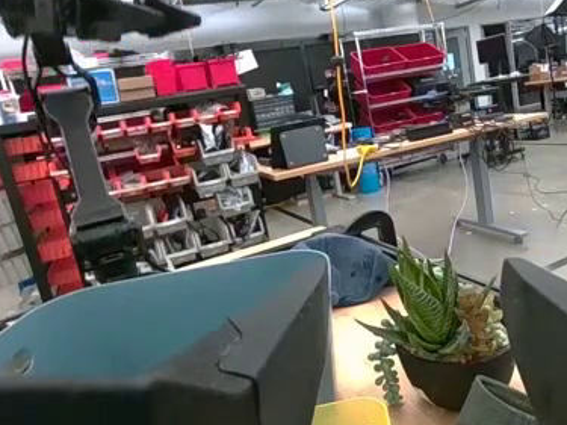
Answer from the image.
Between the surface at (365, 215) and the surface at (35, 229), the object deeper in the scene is the surface at (35, 229).
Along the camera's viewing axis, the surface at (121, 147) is 2.47 metres out.
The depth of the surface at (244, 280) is 0.49 metres.
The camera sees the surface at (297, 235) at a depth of 0.96 metres.
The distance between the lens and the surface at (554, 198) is 3.68 metres.
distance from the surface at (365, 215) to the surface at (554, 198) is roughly 3.50 metres
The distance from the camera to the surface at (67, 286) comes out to 2.96 metres.
